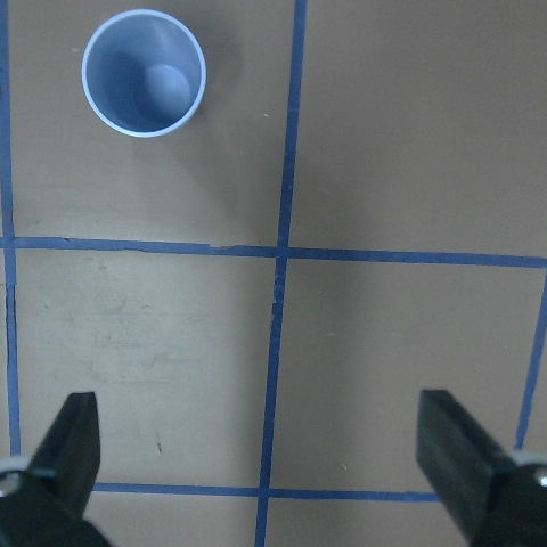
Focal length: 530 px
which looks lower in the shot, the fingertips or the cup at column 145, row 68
the fingertips
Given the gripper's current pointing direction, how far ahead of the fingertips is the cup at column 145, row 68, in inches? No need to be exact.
12in
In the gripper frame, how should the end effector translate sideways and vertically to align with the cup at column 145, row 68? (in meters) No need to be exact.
0.08m to the left, then 0.14m up
